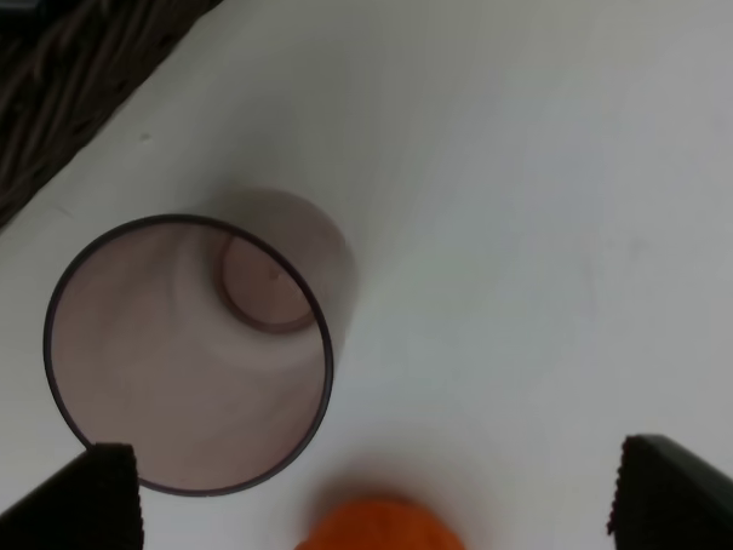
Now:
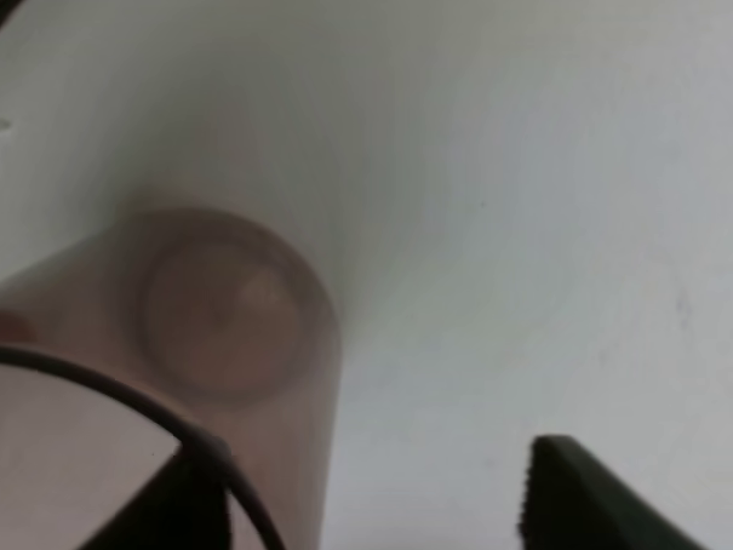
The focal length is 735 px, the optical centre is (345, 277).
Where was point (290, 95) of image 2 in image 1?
[339, 109]
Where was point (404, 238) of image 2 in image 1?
[414, 210]
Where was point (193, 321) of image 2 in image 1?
[263, 269]
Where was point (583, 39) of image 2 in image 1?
[537, 76]
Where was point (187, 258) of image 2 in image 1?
[261, 223]
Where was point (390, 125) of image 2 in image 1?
[407, 131]
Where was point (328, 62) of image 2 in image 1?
[366, 88]
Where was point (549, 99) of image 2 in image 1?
[515, 116]
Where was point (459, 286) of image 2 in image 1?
[453, 246]
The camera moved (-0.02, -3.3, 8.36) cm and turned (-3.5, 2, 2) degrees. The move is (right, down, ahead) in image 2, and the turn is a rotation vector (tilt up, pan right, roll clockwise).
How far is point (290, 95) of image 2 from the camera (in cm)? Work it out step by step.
Same point in image 1: (339, 109)
Lens distortion: small
Corrected for the turn = (339, 109) rotated by (3.5, -2, -2) degrees = (306, 62)
Disparity in y = 62 - 95 = -33 px
Pixels from centre = 62 - 277 = -215 px
Depth = (focal length · move down - pixels from centre · move ahead) / disparity = (735 · (-3.3) - (-215) · 8.36) / (-33) = (-2425.5 - (-1797.4)) / (-33) = -628.1 / (-33) = 19.0 cm
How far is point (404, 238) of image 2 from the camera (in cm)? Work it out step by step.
Same point in image 1: (414, 210)
Lens distortion: small
Corrected for the turn = (414, 210) rotated by (3.5, -2, -2) degrees = (385, 163)
Disparity in y = 163 - 238 = -75 px
Pixels from centre = 163 - 277 = -114 px
Depth = (focal length · move down - pixels from centre · move ahead) / disparity = (735 · (-3.3) - (-114) · 8.36) / (-75) = (-2425.5 - (-953.04)) / (-75) = -1472.46 / (-75) = 19.6 cm
